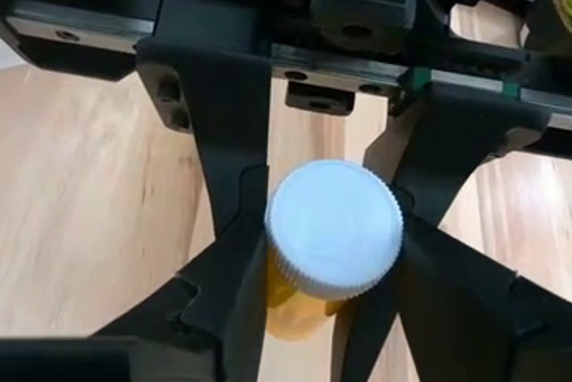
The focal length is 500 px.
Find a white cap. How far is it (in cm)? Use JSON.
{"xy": [334, 214], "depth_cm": 9.1}
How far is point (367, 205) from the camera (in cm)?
9.3
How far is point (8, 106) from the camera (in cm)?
27.5
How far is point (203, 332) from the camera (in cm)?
5.8
